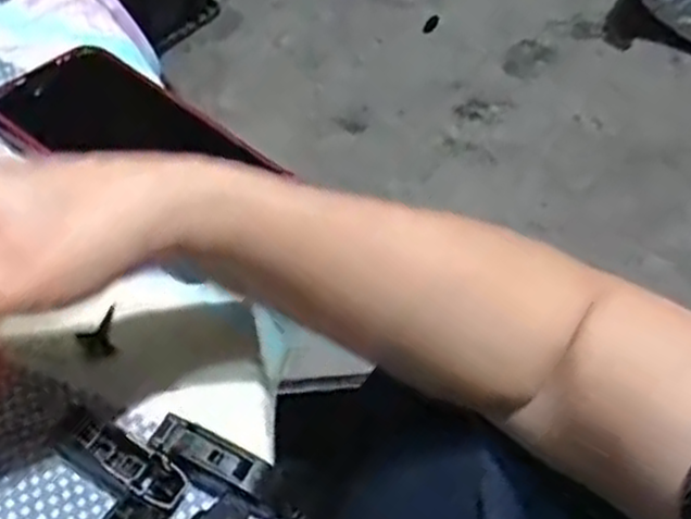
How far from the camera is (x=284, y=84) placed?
5.453ft

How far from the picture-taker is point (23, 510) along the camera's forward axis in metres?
0.32

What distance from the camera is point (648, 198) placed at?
144.3cm

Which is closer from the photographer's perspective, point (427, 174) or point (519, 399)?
point (519, 399)

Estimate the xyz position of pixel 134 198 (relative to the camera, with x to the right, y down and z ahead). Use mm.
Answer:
(-68, -19, 271)

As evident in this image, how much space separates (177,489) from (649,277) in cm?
132.8

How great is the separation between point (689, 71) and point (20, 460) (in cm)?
198.3

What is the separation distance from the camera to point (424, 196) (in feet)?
5.88

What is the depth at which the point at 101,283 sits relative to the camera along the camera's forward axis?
0.847ft

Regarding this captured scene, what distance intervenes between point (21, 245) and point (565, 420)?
0.22 meters

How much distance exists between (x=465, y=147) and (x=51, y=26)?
4.226 feet

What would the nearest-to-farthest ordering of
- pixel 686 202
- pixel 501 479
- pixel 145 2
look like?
1. pixel 501 479
2. pixel 145 2
3. pixel 686 202

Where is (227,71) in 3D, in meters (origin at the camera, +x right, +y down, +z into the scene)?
(-0.229, -0.364, 1.656)

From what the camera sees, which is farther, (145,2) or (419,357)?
(145,2)

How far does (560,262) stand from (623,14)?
1.72 meters

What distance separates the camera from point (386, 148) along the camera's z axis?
1.72 metres

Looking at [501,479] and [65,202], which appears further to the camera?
[501,479]

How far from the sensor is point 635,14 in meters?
1.93

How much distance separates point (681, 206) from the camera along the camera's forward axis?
144.5cm

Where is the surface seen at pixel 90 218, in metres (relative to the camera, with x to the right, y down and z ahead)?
(-0.078, -0.013, 0.261)

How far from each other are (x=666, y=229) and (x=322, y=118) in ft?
2.17

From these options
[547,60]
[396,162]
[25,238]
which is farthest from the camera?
[547,60]

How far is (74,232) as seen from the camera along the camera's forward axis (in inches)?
10.06
